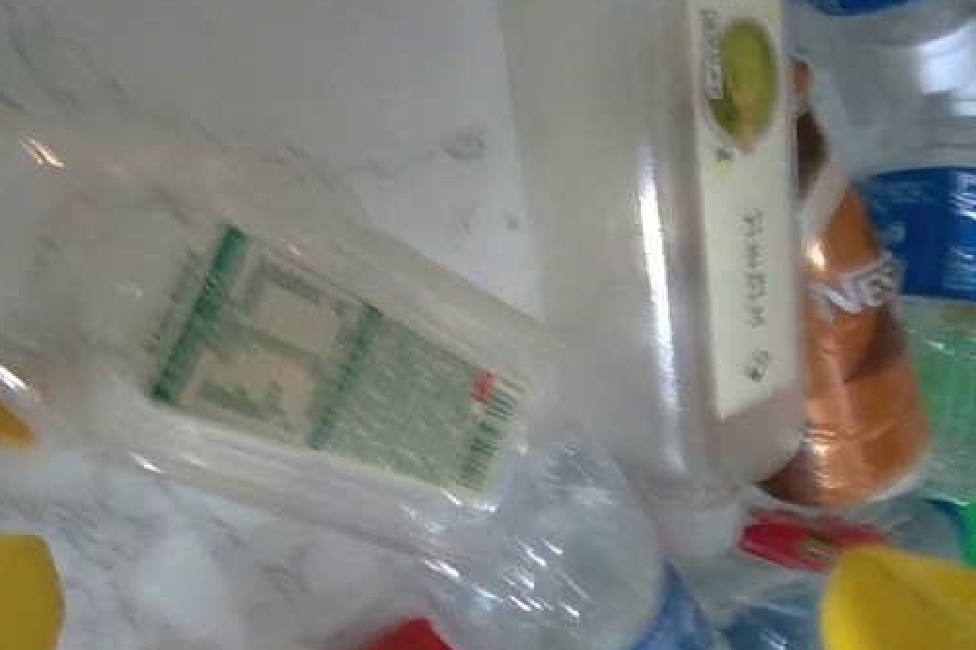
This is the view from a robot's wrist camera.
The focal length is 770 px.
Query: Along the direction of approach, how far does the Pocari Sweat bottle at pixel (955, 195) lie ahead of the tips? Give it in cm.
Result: 18.9
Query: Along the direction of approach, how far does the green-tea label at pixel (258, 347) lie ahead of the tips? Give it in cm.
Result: 3.7
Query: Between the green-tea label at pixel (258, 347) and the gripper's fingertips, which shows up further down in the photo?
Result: The gripper's fingertips.
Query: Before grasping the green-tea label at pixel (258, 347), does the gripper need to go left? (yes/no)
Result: Yes.
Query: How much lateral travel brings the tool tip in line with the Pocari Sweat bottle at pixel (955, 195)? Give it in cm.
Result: right 18.3
